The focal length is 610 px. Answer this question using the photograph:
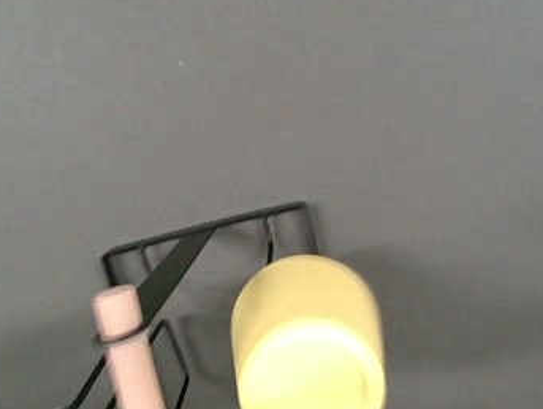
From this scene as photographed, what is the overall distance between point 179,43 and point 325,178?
118mm

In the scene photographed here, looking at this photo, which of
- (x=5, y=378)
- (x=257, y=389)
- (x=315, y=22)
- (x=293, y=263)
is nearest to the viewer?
(x=257, y=389)

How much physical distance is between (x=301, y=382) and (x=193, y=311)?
0.170 metres

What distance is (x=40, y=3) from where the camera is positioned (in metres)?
0.367

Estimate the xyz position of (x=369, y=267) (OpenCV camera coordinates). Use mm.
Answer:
(61, 39, 382)

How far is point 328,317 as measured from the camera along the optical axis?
24.0 centimetres

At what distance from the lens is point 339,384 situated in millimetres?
232

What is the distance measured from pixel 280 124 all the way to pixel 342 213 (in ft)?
0.216

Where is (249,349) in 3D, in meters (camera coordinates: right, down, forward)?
(-0.009, 0.058, 0.242)

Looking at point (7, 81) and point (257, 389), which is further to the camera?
point (7, 81)

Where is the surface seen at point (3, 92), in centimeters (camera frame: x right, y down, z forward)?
(-16.2, -6.7, 37.5)

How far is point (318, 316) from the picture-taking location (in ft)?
0.791

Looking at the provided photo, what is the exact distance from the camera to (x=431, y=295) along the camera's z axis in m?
0.383

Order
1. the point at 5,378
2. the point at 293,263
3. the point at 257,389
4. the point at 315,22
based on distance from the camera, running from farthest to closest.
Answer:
the point at 5,378 > the point at 315,22 > the point at 293,263 > the point at 257,389

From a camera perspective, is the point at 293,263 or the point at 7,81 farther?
the point at 7,81

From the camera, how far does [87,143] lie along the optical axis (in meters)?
0.378

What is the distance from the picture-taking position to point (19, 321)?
397mm

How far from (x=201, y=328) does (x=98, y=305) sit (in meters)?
0.197

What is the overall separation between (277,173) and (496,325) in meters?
0.169

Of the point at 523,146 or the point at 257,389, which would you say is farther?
the point at 523,146

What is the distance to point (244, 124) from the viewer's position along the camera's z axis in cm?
37.2

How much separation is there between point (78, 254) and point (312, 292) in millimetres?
185

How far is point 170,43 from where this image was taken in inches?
14.44
